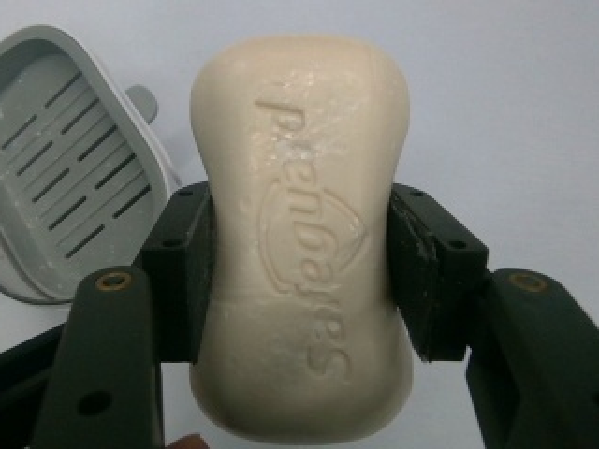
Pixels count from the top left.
Operator: I need to know if the spot at pixel x=285, y=242 is closer than 2 inches to the camera. True or false?
Robot: False.
Operator: How much larger is the depth of the spot at pixel x=569, y=186 than that of the grey soap dish near x=36, y=169? Measure in inches. Tell me briefly.
Robot: Around 1.7 inches deeper.
Operator: Can you tell how far the spot at pixel x=60, y=38 is from the camera? Measure in inches. Tell me briefly.
Robot: Looks like 6.7 inches.
Operator: Given the spot at pixel x=73, y=152 and the spot at pixel x=444, y=236, return the one farther from the camera. Answer in a sentence.
Robot: The spot at pixel x=73, y=152 sits farther back.
Operator: Estimate the distance between the camera and the spot at pixel x=100, y=25. Measure in inches. Tell me briefly.
Robot: Somewhere near 8.9 inches.
